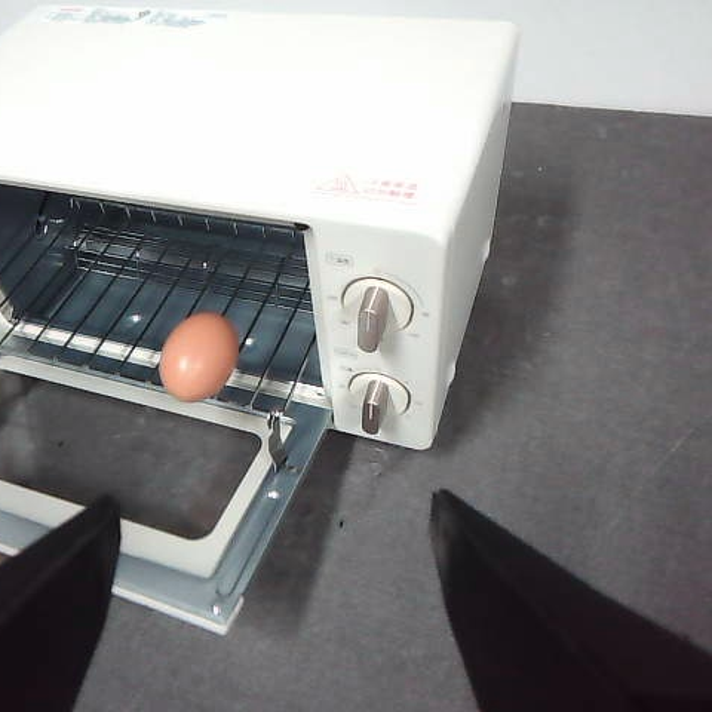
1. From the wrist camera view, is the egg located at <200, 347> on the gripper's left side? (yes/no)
yes
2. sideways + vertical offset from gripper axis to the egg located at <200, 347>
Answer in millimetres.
left: 44 millimetres, down: 69 millimetres
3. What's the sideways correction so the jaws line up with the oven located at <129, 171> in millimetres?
left: 76 millimetres
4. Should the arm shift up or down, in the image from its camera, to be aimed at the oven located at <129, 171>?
up
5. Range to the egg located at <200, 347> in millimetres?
398 millimetres
